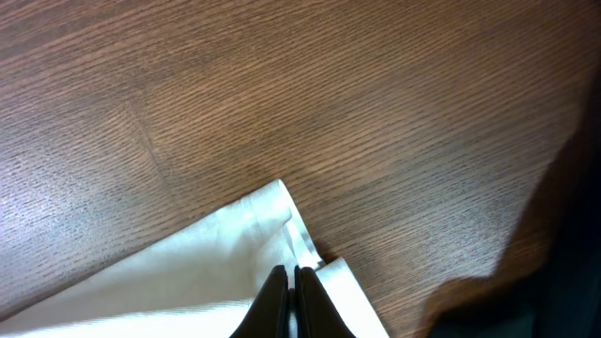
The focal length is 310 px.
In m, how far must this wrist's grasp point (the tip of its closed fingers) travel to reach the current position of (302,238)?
0.09

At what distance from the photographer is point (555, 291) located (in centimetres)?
18.8

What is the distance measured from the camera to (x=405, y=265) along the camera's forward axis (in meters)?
0.20

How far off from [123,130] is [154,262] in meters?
0.08

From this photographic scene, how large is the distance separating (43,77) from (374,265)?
0.22 m

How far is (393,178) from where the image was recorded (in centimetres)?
18.8

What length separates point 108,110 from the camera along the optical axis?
170 millimetres

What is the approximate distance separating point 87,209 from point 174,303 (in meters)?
0.07

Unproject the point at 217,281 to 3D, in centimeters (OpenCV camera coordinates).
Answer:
(-4.9, 6.9, 18.5)

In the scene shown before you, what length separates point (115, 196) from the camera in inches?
6.92

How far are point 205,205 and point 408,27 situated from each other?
6.29 inches

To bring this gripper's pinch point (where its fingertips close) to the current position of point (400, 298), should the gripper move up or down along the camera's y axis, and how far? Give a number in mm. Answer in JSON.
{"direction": "down", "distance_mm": 50}

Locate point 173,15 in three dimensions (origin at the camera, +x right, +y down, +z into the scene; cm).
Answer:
(-6.9, -8.5, 16.7)

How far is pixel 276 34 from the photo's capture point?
0.568ft

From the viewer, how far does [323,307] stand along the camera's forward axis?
66mm

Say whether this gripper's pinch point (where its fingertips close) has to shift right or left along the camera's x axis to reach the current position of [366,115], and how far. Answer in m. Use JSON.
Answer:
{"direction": "right", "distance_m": 0.042}

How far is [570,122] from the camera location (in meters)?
0.19

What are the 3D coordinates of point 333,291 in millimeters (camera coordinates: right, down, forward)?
(22, 75, 186)

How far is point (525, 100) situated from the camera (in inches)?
7.47

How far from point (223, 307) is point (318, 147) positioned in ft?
0.37

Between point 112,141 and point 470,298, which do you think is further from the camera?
point 470,298

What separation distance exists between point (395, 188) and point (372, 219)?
2.4 cm

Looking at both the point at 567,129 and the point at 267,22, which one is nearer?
the point at 267,22

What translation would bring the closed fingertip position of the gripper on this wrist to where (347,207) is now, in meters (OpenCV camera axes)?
(0.031, -0.011, 0.093)

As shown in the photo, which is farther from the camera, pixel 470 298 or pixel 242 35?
pixel 470 298
